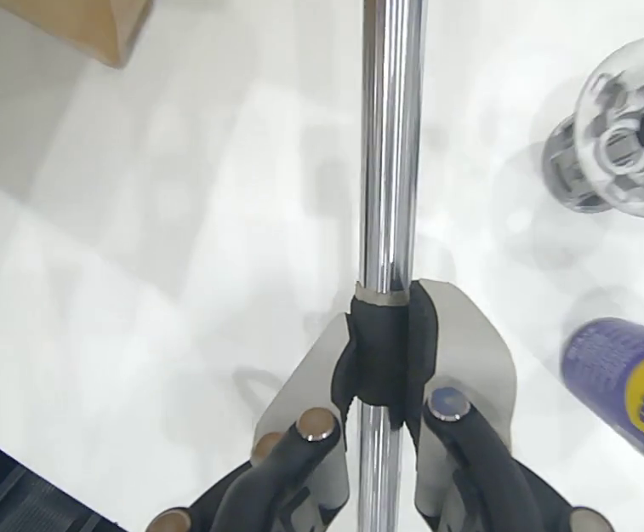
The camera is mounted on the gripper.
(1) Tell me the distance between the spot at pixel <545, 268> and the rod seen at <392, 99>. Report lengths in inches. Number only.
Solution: 4.8
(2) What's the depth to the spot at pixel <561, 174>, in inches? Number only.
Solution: 6.6
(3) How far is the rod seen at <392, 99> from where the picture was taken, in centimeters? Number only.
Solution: 10.6
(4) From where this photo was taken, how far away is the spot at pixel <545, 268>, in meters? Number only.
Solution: 0.180
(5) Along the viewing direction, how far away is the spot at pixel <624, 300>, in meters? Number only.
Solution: 0.172
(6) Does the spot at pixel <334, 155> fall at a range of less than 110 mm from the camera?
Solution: No.
